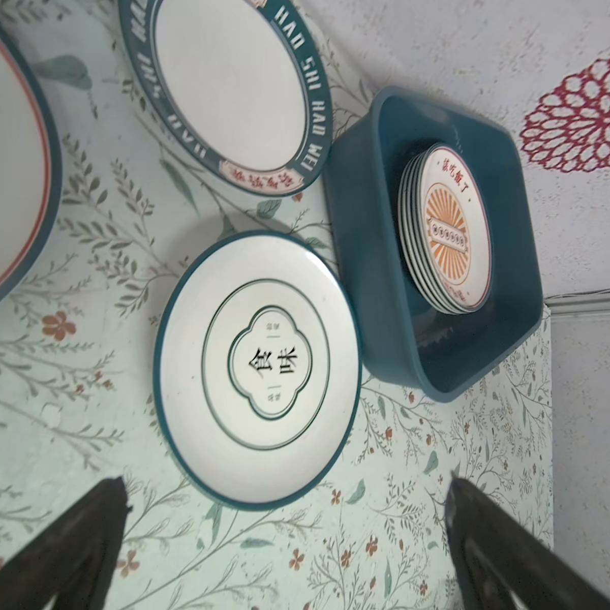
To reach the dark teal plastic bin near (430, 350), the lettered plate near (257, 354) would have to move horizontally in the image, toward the right.
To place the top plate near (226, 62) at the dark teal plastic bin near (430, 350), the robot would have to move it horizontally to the right in the image.
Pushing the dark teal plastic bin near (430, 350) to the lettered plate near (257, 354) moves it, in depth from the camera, closer
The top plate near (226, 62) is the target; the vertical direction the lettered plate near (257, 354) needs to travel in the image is up.
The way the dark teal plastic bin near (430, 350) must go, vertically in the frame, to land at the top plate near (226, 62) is up.
